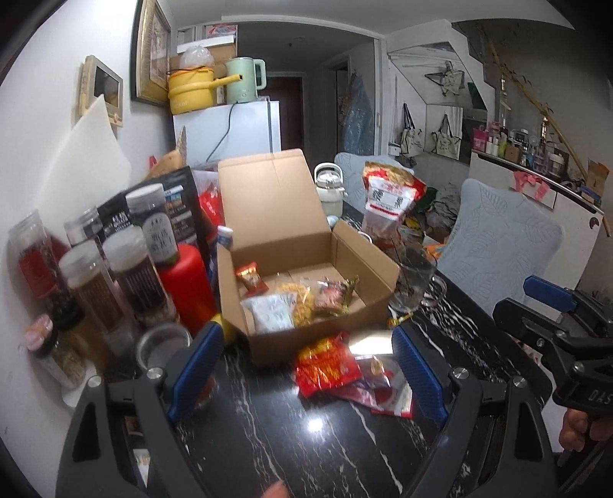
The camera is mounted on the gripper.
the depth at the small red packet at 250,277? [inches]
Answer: 18.4 in
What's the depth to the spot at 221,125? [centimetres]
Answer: 90.4 cm
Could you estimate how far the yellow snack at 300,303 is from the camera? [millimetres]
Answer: 409 mm
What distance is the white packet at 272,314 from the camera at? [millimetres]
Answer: 362 mm
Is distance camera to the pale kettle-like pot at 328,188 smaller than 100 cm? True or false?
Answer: true
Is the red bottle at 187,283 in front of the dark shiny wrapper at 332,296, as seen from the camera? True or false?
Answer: true
